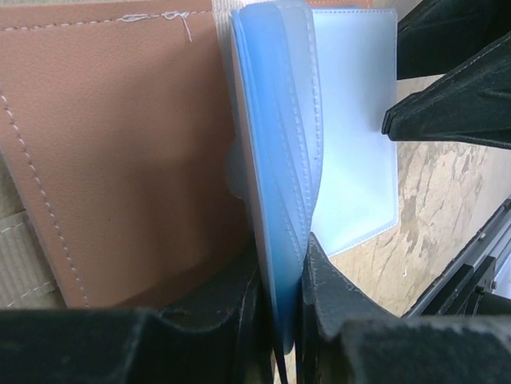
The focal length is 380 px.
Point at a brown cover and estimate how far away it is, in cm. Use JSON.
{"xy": [98, 75], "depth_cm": 9.1}
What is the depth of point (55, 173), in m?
0.088
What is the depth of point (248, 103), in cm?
9.3
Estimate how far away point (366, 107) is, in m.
0.160
